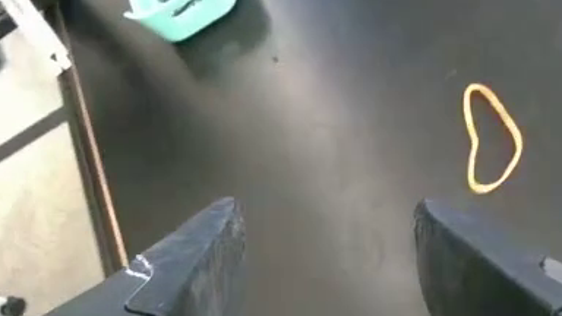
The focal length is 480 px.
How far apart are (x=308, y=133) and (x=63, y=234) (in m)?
1.341

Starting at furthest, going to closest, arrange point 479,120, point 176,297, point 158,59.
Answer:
point 158,59
point 479,120
point 176,297

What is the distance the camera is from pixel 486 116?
0.336 metres

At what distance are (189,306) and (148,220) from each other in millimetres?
360

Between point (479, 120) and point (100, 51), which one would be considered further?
point (100, 51)

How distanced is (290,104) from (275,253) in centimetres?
12.3

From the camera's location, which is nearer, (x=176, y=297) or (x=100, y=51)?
(x=176, y=297)

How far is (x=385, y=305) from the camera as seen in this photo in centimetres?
32.0

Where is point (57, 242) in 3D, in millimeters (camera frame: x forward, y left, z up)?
(1504, 692, -260)

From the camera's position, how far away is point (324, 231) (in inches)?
13.88

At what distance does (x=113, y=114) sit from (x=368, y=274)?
291 millimetres

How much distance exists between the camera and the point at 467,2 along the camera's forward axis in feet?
1.211

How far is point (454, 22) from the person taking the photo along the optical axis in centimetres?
36.8

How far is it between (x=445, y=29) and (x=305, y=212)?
0.590 feet

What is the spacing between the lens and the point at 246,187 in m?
0.388

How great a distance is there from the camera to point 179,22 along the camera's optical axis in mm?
432

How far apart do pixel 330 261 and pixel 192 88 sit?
207mm

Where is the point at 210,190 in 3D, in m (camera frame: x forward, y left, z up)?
(0.401, 0.059, -0.027)

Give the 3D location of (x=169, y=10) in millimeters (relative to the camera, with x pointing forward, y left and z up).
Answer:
(416, 98, 129)

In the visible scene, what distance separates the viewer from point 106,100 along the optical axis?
48.0cm

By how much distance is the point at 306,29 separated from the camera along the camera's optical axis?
16.43 inches

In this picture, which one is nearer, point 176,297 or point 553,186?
point 176,297

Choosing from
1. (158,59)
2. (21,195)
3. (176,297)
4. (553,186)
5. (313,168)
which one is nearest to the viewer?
(176,297)
